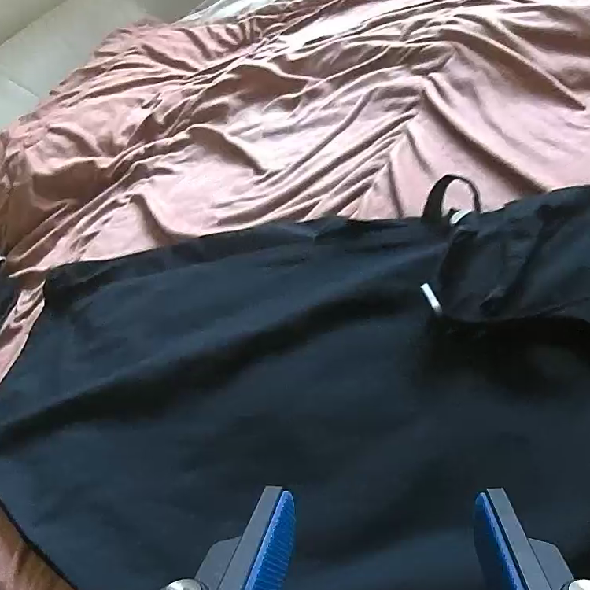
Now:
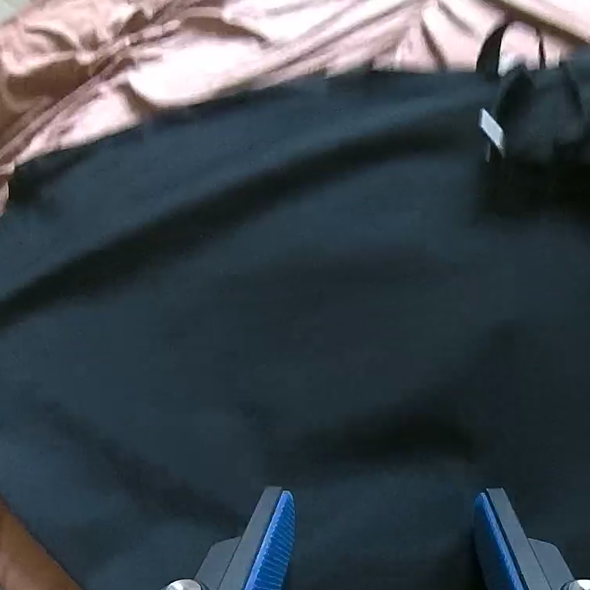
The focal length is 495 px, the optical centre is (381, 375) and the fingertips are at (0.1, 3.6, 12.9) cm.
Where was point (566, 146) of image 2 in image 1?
[491, 306]
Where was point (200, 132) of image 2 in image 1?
[210, 269]
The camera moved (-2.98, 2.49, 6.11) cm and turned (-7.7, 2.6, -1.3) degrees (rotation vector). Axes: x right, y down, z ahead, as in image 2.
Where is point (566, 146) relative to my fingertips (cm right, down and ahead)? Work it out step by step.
In image 1: (491, 306)
Lens distortion: too large to triangulate
Depth by eye ≈ 16.5 cm
Right of the camera ≈ 7.1 cm
Down from the camera ≈ -8.8 cm
Offset = (right, down, depth) - fingertips = (7.1, -8.8, 16.5) - (0.1, 3.6, 12.9) = (7.0, -12.4, 3.6) cm
Between the fingers? no
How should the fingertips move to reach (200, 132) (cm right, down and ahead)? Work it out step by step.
In image 1: (210, 269)
Lens distortion: too large to triangulate
Depth by eye ≈ 25.5 cm
Right of the camera ≈ -10.8 cm
Down from the camera ≈ -14.5 cm
Offset = (right, down, depth) - fingertips = (-10.8, -14.5, 25.5) - (0.1, 3.6, 12.9) = (-10.9, -18.1, 12.6) cm
Between the fingers? no
